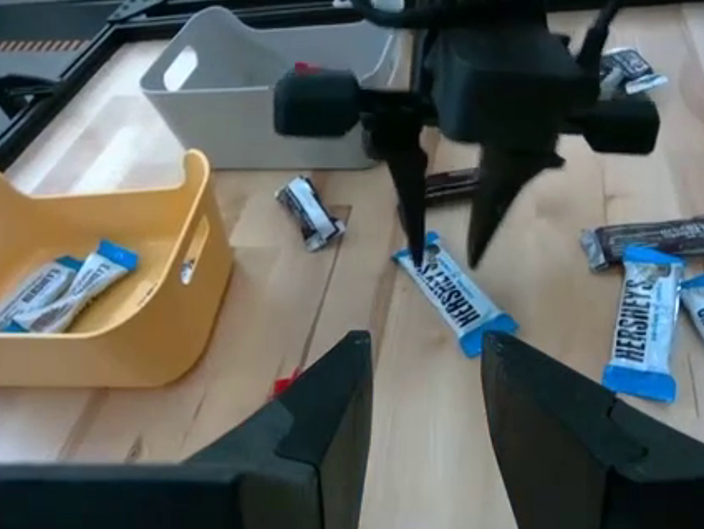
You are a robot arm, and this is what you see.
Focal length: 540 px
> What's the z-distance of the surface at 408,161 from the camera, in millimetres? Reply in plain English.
The surface at 408,161 appears at a camera distance of 265 mm.
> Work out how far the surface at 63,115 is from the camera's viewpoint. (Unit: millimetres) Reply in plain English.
In camera coordinates, the surface at 63,115 has a depth of 575 mm.
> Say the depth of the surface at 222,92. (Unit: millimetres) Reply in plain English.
Measured from the camera, the surface at 222,92 is 386 mm away.
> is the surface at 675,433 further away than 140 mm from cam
no
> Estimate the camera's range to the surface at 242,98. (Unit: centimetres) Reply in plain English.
In camera coordinates, the surface at 242,98 has a depth of 38.7 cm.
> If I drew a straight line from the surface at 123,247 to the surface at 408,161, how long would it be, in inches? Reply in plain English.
Between the surface at 123,247 and the surface at 408,161, the distance is 9.8 in.
